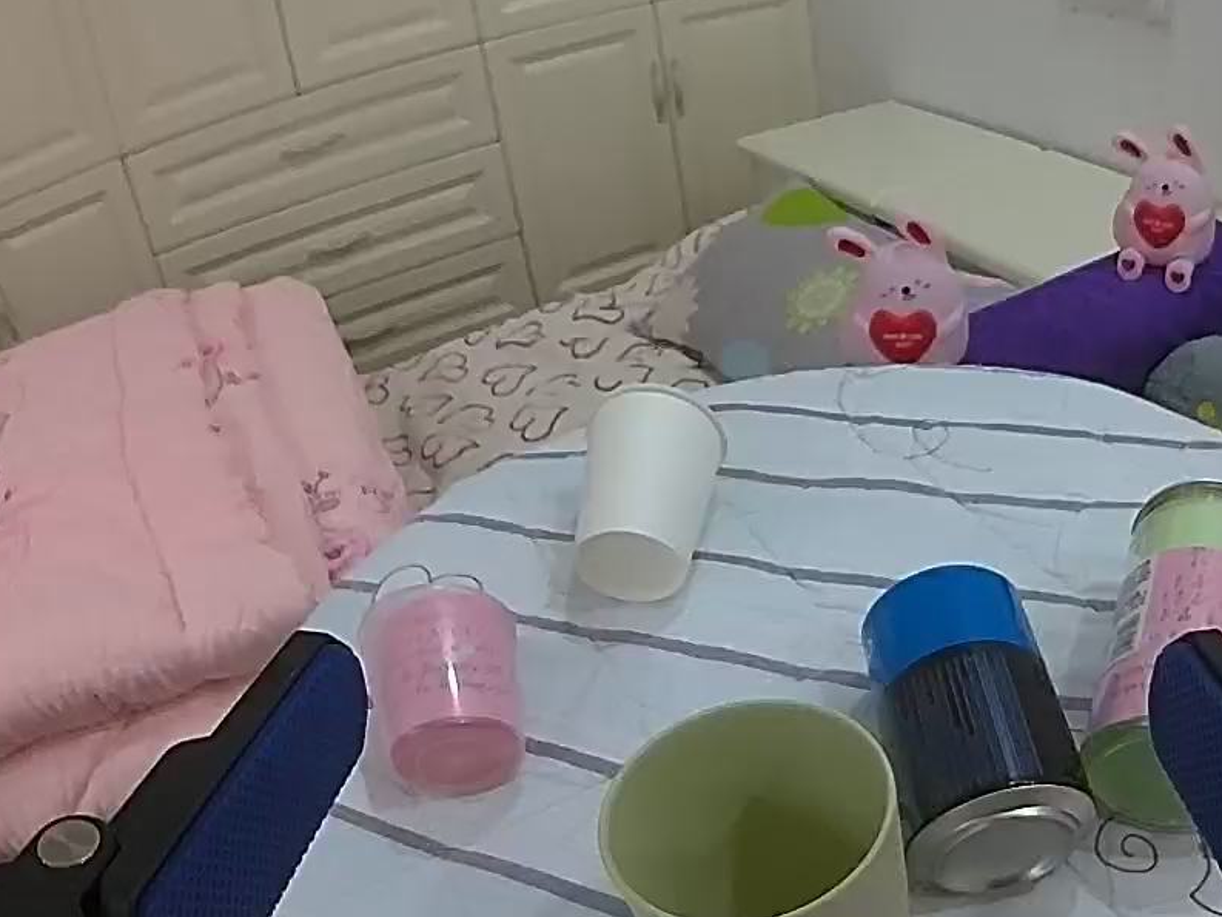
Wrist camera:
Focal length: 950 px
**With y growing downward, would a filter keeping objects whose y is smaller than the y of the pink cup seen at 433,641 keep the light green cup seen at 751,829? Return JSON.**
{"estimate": "no"}

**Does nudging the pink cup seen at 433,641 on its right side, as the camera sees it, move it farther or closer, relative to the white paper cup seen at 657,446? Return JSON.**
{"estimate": "farther"}

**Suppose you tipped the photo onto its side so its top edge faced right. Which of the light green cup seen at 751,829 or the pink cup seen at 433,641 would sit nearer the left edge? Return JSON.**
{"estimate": "the light green cup"}

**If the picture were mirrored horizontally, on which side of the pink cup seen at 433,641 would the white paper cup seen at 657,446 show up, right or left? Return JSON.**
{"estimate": "left"}

